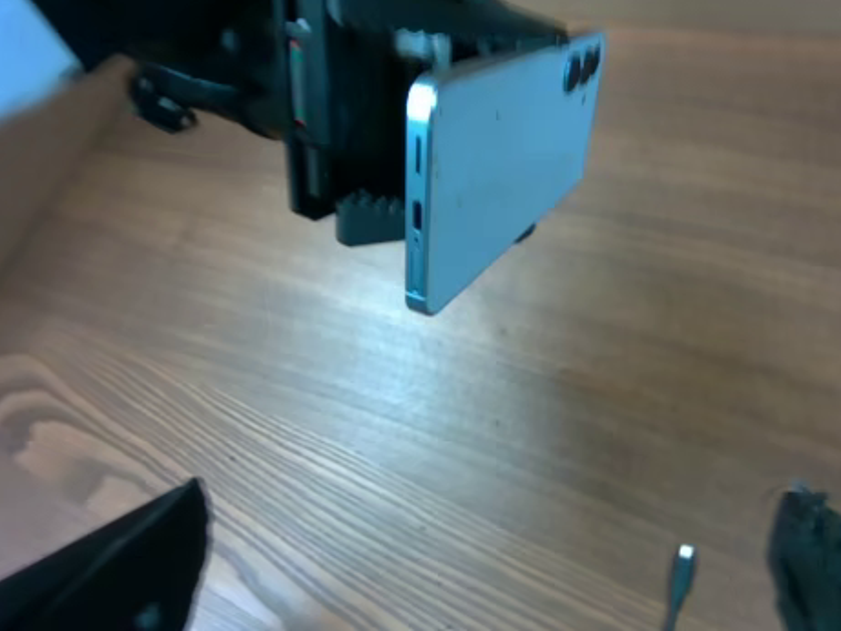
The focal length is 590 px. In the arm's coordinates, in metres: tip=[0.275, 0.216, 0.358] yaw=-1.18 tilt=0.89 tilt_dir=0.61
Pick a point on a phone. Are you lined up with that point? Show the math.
Phone: pixel (498, 110)
Going straight down, the gripper lands at: (626, 561)
Offset right in the picture ≈ -0.009 m
Offset up in the picture ≈ 0.123 m
Picture right, in the arm's axes = (cos(yaw), sin(yaw)) = (cos(-1.18), sin(-1.18)) = (0.381, -0.925)
Picture up, in the arm's axes = (-sin(yaw), cos(yaw)) = (0.925, 0.381)
Move = offset right · picture right + offset up · picture up = -0.009 · (0.381, -0.925) + 0.123 · (0.925, 0.381) = (0.110, 0.055) m
Target = tip + move = (0.275, 0.216) + (0.110, 0.055) = (0.385, 0.271) m
Distance to move = √(0.110² + 0.055²) = 0.123 m
Lined up (within 0.02 m)? 0.123 ≥ 0.02, so no
